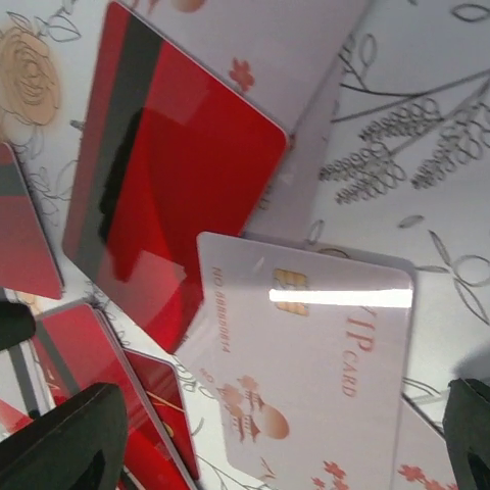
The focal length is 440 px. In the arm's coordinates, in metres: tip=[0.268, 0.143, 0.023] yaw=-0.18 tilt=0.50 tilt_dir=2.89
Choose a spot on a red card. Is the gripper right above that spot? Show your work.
Red card: pixel (182, 152)
Where the gripper would land: (325, 360)
Offset right in the image ≈ -0.038 m
Offset up in the image ≈ 0.049 m
Image right, in the arm's axes = (cos(yaw), sin(yaw)) = (cos(-0.18), sin(-0.18)) = (0.984, -0.179)
Image up, in the arm's axes = (-sin(yaw), cos(yaw)) = (0.179, 0.984)
Move = offset right × image right + offset up × image up = -0.038 × (0.984, -0.179) + 0.049 × (0.179, 0.984) = (-0.029, 0.055) m
New position = tip + move = (0.268, 0.143) + (-0.029, 0.055) = (0.239, 0.198) m
Distance to move = √((-0.029)² + 0.055²) = 0.062 m
Lined up (within 0.02 m)? 0.062 ≥ 0.02, so no
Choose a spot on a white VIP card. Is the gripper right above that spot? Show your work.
White VIP card: pixel (307, 310)
Where the gripper would land: (325, 360)
Offset right in the image ≈ -0.004 m
Offset up in the image ≈ 0.013 m
Image right, in the arm's axes = (cos(yaw), sin(yaw)) = (cos(-0.18), sin(-0.18)) = (0.984, -0.179)
Image up, in the arm's axes = (-sin(yaw), cos(yaw)) = (0.179, 0.984)
Move = offset right × image right + offset up × image up = -0.004 × (0.984, -0.179) + 0.013 × (0.179, 0.984) = (-0.002, 0.014) m
New position = tip + move = (0.268, 0.143) + (-0.002, 0.014) = (0.266, 0.157) m
Distance to move = √((-0.002)² + 0.014²) = 0.014 m
Lined up (within 0.02 m)? 0.014 < 0.02, so yes
